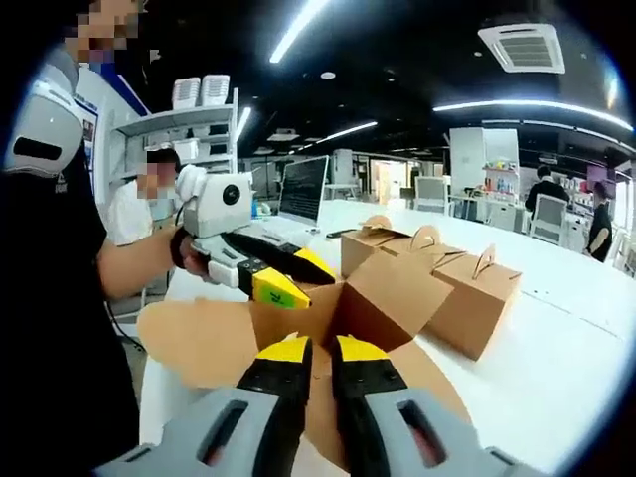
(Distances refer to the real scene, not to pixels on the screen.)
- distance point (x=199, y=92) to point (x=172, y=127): 0.57 m
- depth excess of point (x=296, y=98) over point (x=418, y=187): 0.81 m
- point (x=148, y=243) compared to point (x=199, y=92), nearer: point (x=148, y=243)
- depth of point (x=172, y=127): 1.80 m
